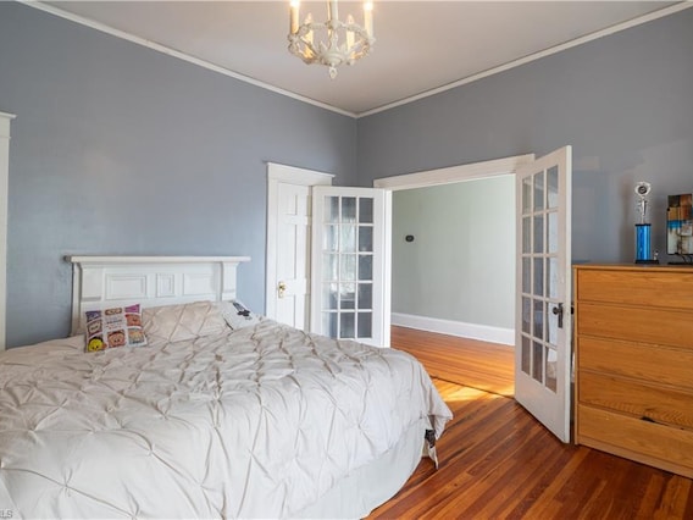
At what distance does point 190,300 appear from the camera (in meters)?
3.18

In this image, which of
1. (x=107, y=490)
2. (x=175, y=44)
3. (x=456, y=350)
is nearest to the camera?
(x=107, y=490)

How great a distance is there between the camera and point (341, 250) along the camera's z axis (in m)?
4.17

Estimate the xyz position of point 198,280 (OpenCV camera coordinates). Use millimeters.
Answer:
(-1229, 167, 3227)

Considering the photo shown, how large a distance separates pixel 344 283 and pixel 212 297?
142 centimetres

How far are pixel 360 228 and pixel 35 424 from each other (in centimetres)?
330

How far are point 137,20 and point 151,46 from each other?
298 millimetres

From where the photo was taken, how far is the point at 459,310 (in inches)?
229

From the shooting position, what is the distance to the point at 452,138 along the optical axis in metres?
3.66

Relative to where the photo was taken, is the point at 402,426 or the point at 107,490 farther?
the point at 402,426

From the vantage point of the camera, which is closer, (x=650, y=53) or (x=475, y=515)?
(x=475, y=515)

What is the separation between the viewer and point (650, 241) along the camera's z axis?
2506mm

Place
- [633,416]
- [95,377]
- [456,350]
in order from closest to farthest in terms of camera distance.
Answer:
1. [95,377]
2. [633,416]
3. [456,350]

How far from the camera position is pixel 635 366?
7.43ft

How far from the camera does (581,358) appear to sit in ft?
8.13

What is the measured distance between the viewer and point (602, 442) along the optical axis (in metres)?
2.40

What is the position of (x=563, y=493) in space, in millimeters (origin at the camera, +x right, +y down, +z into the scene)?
(1120, 1207, 1991)

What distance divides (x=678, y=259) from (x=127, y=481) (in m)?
3.07

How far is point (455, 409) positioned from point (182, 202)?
2785 mm

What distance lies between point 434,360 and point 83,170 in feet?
12.5

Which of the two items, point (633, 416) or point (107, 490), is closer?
point (107, 490)

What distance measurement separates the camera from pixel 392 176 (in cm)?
419

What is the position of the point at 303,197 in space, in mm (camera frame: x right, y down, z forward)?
(-456, -664, 4094)
